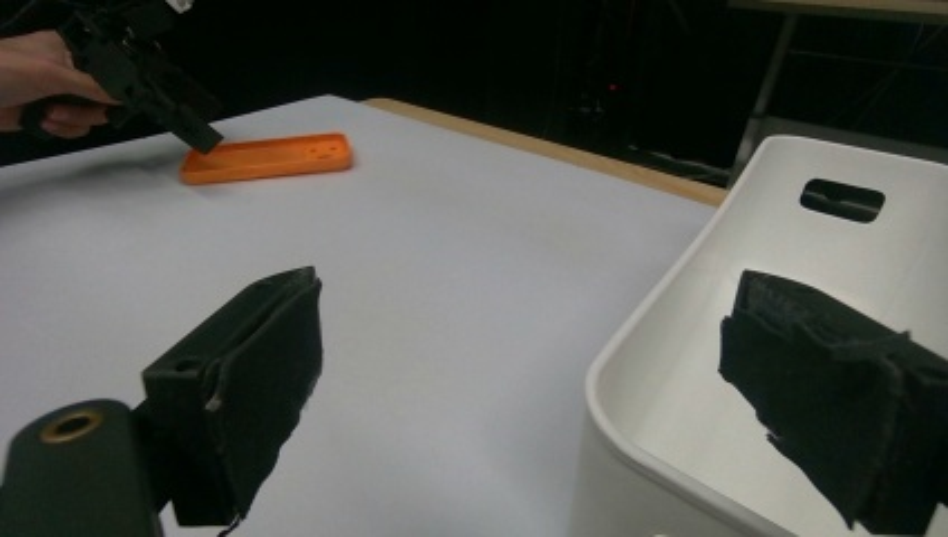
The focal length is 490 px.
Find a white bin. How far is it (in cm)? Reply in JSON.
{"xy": [783, 224], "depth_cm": 30.9}
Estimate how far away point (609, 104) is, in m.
1.886
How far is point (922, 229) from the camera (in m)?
0.269
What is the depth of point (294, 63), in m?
1.152
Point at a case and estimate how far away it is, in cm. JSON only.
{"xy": [269, 157], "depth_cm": 48.1}
